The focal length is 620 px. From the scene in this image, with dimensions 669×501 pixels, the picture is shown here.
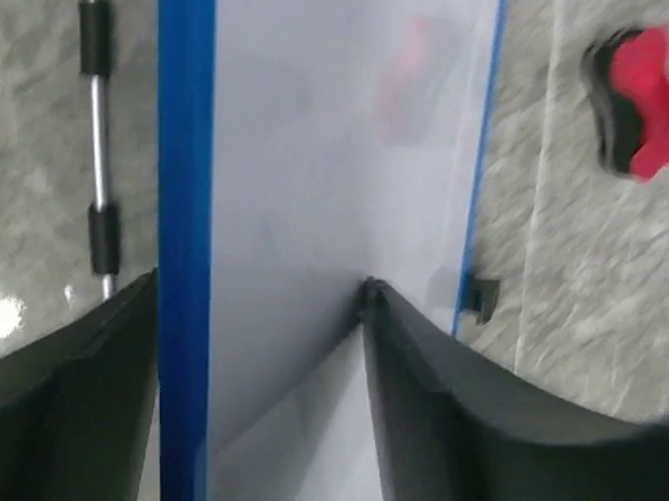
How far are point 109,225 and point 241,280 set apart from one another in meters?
0.146

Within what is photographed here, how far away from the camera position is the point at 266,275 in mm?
107

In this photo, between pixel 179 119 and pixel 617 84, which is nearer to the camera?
pixel 179 119

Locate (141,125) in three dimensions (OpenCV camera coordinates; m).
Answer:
(-0.072, -0.046, 0.223)

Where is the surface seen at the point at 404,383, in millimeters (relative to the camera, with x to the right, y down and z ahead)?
(11, 22, 107)

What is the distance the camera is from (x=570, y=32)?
29.5cm

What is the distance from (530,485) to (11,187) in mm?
209

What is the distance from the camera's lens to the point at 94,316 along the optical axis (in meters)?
0.110

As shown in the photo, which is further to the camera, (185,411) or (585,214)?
(585,214)

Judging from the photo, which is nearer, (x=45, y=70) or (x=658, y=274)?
(x=45, y=70)

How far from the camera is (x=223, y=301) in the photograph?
0.097 m

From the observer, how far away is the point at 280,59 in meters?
0.095

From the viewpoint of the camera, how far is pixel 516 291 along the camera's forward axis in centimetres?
33.4

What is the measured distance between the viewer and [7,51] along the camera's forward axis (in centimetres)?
19.6

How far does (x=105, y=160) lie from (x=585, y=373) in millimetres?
300

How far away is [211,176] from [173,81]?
1.4cm

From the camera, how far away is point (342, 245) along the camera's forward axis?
13.7 cm

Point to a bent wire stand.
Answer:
(98,101)
